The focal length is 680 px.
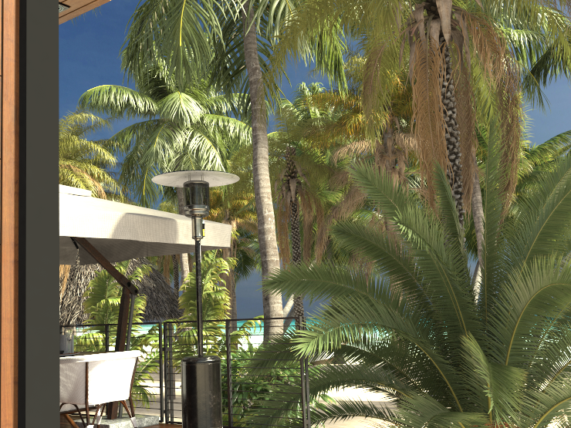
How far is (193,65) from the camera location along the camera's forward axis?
13.3 meters

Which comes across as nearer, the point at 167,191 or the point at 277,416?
the point at 277,416

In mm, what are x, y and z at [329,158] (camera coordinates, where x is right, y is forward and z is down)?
(2064, 32266, -2616)

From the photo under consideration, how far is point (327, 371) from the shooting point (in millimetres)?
6636

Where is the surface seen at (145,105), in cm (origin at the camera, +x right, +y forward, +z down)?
(-634, 3152, -493)

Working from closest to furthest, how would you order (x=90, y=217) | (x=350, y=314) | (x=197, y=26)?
(x=90, y=217) < (x=350, y=314) < (x=197, y=26)

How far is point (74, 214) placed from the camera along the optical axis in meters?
5.16

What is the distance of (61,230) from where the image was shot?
5.05 m

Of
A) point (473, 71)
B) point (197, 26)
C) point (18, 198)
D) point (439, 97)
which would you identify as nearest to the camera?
point (18, 198)

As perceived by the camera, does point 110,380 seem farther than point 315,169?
No

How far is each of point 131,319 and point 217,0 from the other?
11.3 metres

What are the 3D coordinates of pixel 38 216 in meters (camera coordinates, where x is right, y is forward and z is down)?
(-1.31, 3.70, 0.01)

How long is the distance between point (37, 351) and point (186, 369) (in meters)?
1.79

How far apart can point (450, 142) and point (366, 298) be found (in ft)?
11.4

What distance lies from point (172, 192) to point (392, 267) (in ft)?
86.1

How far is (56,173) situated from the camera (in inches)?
150

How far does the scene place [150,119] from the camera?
3314cm

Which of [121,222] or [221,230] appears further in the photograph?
[221,230]

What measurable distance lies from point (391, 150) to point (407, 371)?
14.4m

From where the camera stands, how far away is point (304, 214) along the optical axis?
24319 millimetres

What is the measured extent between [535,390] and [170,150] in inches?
940

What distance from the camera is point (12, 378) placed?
3.54 meters

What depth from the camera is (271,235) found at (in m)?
14.1
